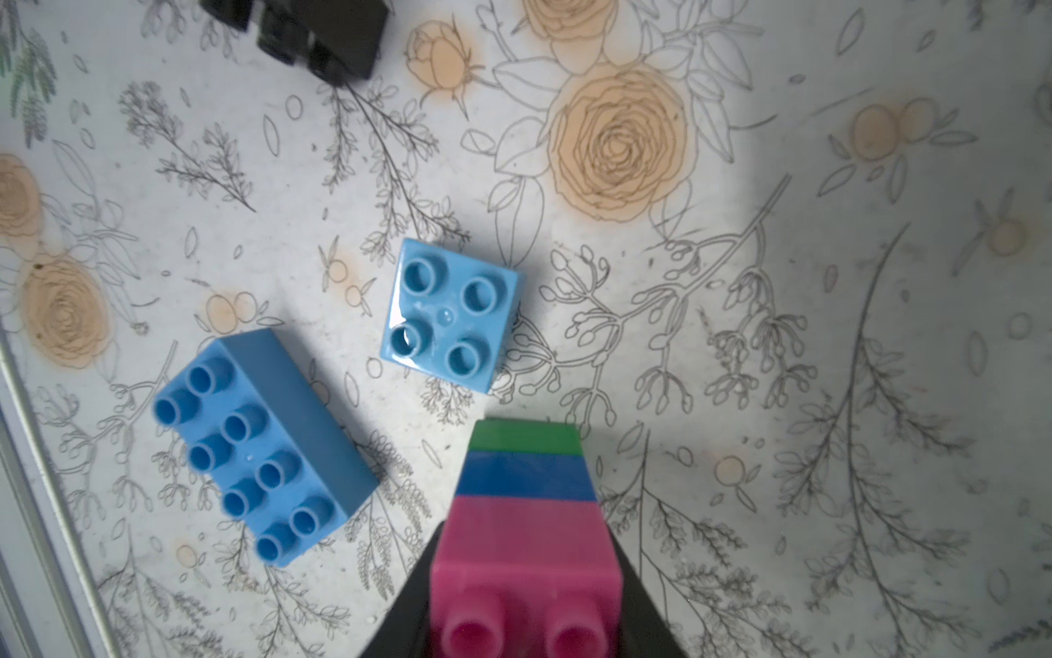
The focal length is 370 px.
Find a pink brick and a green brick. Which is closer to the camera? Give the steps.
Pink brick: at (524, 567), depth ≈ 6.1 cm
Green brick: at (502, 435), depth ≈ 10.7 cm
Depths: 6.1 < 10.7
Closer to the camera: pink brick
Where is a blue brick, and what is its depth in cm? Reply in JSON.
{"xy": [257, 428], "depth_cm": 10.8}
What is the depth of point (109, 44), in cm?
11.8
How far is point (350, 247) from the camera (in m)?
0.118
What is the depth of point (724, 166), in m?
0.101
